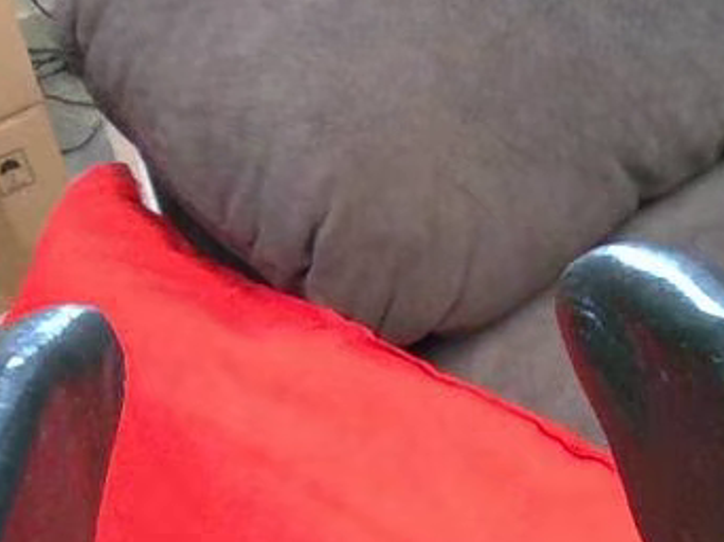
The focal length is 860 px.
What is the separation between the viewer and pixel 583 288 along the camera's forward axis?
0.327 feet

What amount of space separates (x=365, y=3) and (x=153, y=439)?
0.187m

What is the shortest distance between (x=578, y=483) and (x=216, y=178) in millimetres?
181

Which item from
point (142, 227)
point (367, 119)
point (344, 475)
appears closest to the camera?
point (344, 475)

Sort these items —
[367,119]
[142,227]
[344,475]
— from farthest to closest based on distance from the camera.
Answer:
[142,227]
[367,119]
[344,475]

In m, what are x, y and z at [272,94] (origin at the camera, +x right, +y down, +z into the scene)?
(-0.035, -0.067, 0.334)

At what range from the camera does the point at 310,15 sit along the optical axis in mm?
344

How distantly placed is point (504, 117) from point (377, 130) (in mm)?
54

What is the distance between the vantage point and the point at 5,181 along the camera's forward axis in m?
1.043

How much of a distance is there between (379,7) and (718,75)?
0.166 meters

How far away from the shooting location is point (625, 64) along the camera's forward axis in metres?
0.383

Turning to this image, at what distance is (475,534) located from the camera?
244 millimetres

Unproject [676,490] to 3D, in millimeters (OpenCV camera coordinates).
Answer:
(30, 21, 83)

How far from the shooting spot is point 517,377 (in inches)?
13.28

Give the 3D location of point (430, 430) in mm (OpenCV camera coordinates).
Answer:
(22, 52, 276)

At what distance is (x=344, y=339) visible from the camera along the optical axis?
0.318 metres

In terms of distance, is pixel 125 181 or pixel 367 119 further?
pixel 125 181

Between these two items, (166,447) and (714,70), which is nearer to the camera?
(166,447)

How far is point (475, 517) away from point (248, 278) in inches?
6.19

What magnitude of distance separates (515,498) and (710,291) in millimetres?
182

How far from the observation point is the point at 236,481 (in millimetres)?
276

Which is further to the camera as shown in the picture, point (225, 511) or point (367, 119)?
point (367, 119)

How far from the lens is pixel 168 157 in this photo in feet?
1.183
